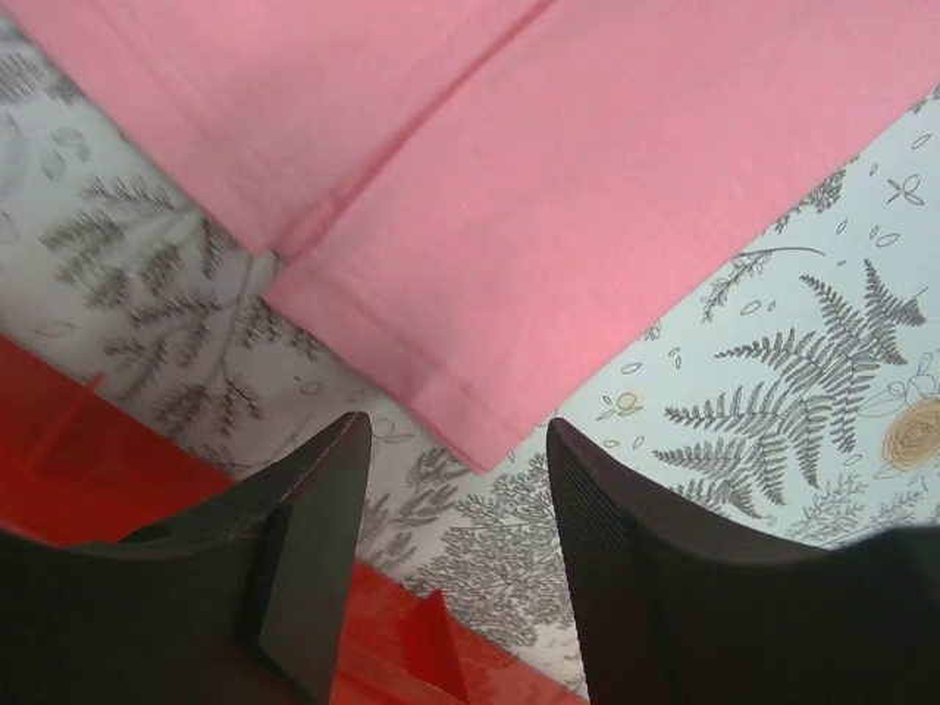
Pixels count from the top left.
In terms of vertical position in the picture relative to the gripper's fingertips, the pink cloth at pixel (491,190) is further up.
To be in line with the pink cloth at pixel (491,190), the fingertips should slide 0.4 inches to the right.
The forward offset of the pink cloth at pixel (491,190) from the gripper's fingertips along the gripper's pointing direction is 2.9 inches.
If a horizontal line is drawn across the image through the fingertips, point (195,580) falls below it.
